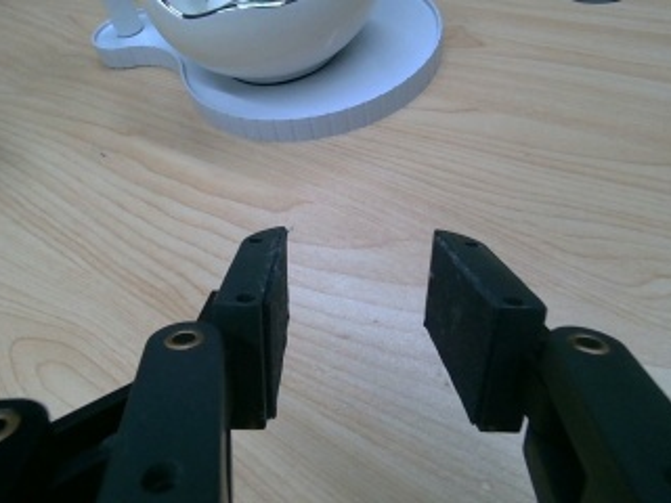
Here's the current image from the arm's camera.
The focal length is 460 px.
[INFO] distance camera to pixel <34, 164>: 10.9 inches
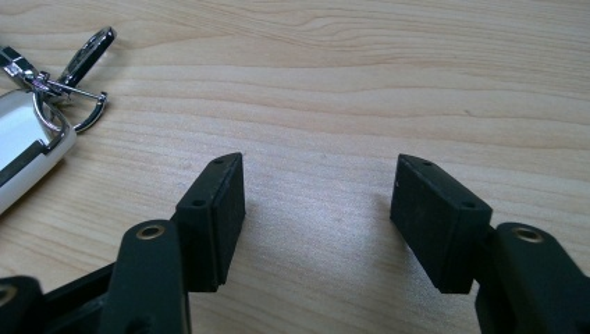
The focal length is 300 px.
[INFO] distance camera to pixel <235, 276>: 3.9 inches
